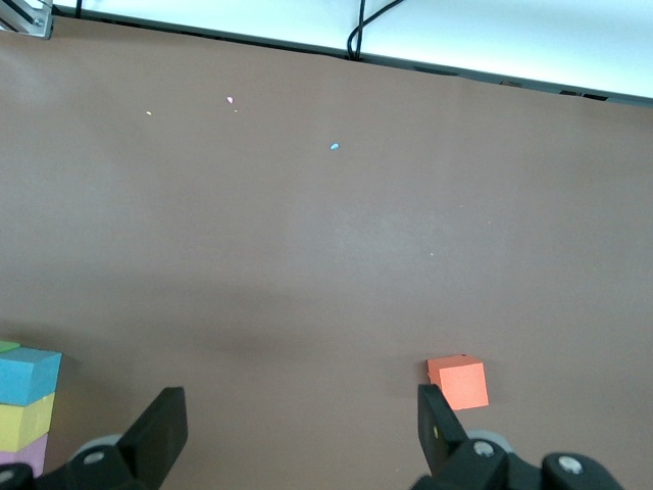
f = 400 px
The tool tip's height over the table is 16.9 inches.
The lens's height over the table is 23.4 inches.
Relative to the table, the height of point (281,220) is 0.0 inches.
